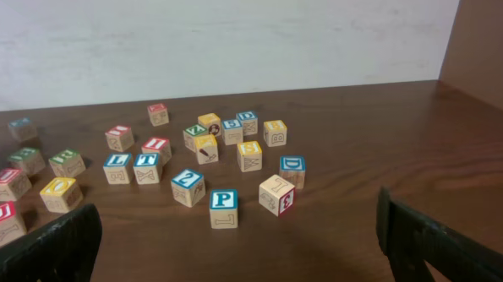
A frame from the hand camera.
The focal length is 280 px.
If a right-to-left scan line sweeps across the photo, does it pass the gripper after or before the pale wooden cube near (187, 183)?
1. before
2. after
1
Starting at the pale wooden cube near (187, 183) in the picture, which direction, right or left, leads horizontally to the red-faced cube near (8, 184)?
1. left
2. right
1
Gripper yanks the red-faced cube near (8, 184) sideways, camera view: which way does it go, right or left?
1. left
2. right
2
